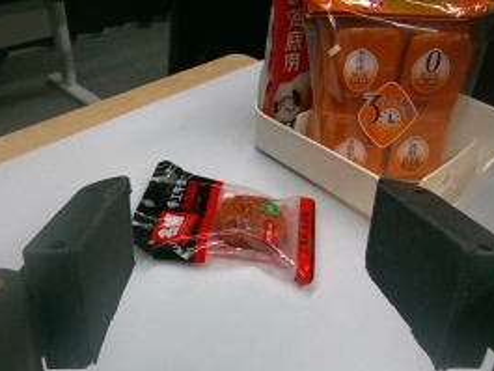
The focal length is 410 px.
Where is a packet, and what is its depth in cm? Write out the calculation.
Pixel: (204, 217)
Edges: (139, 205), (313, 236)
Size in the image = sqrt((313 - 139)^2 + (236 - 205)^2) = 177 px
Real size ≈ 15.4 cm
Distance = focal length * real size / size in the image = 410 * 15.4 / 177 = 35.7 cm
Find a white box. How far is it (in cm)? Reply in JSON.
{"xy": [487, 133], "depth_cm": 39.5}
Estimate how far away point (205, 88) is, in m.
0.566
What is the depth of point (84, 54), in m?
2.182
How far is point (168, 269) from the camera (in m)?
0.324
